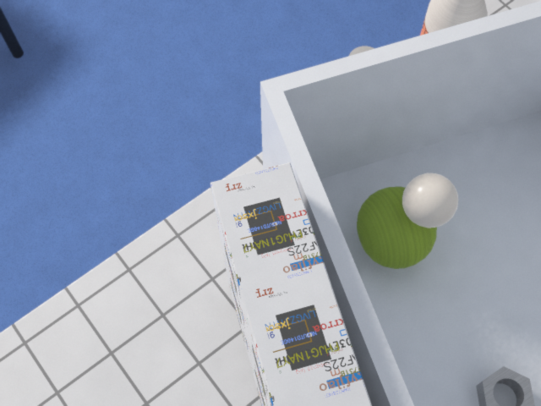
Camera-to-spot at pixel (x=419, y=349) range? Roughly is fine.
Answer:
approx. 614 mm
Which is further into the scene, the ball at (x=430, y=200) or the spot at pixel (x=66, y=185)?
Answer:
the spot at pixel (x=66, y=185)
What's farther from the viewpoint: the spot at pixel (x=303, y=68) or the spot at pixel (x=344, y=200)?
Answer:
the spot at pixel (x=303, y=68)
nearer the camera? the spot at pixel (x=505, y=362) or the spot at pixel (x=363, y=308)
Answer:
the spot at pixel (x=363, y=308)
